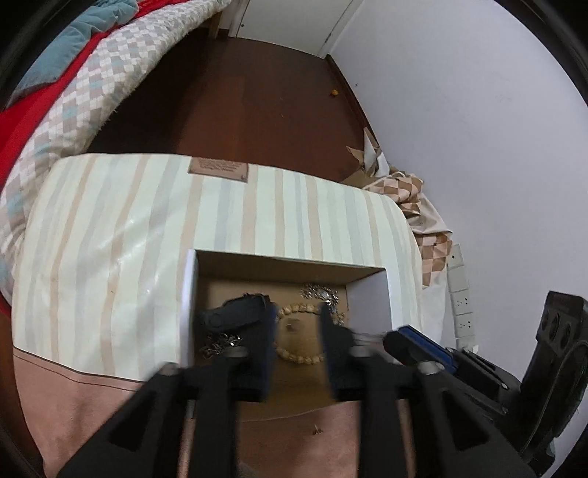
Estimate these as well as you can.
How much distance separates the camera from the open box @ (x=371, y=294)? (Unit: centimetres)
22.0 centimetres
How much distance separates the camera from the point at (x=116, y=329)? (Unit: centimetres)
15.0 centimetres
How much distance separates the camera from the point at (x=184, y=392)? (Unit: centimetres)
6.4 centimetres
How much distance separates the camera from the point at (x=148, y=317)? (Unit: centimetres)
16.9 centimetres
